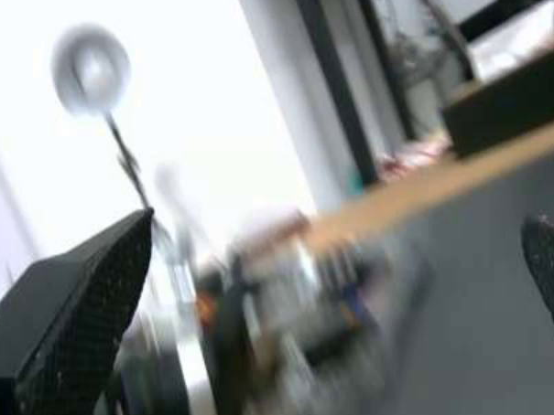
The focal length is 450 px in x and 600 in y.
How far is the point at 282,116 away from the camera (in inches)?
36.04

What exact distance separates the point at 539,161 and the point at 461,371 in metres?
0.34

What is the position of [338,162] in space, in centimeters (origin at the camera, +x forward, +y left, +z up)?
(105.2, -14.7, 8.0)

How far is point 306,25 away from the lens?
977 mm

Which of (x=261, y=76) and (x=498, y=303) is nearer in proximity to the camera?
(x=498, y=303)

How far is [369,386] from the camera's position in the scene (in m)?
0.36

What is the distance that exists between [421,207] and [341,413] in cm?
39.0

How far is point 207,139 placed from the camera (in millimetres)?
1009

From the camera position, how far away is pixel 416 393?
322 millimetres

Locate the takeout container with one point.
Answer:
(333, 299)

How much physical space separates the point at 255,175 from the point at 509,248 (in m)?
0.60

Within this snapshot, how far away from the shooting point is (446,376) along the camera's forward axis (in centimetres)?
31.6

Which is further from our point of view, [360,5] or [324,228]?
[360,5]

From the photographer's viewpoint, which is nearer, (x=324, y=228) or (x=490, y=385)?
(x=490, y=385)

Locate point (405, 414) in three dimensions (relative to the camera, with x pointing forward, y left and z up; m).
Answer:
(0.311, -0.091, -0.111)

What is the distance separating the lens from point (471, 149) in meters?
0.67

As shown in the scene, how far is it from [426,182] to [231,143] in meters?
0.41

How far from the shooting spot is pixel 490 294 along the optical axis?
367 millimetres
